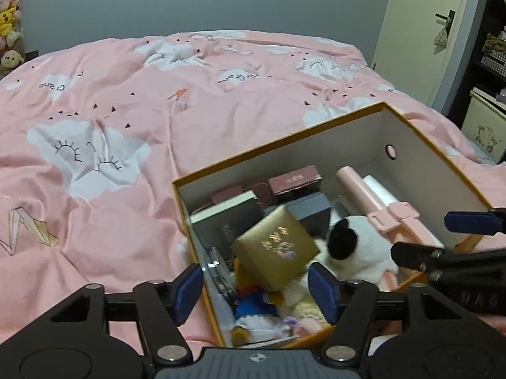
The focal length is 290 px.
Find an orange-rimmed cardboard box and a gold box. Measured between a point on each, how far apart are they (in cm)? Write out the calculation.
Orange-rimmed cardboard box: pixel (337, 128), depth: about 35.3 cm
Gold box: pixel (275, 246), depth: about 25.6 cm
Difference in the image plane: about 16.1 cm
Depth difference = 35.3 - 25.6 = 9.7 cm
Straight-line distance = sqrt(difference in the image plane^2 + depth difference^2) = sqrt(16.1^2 + 9.7^2) = 18.8 cm
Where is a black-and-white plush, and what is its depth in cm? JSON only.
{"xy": [355, 247], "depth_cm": 26.7}
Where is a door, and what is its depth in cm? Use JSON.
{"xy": [425, 22], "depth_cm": 171.8}
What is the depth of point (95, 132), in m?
0.471
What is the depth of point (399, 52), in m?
2.106
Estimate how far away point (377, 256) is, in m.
0.270
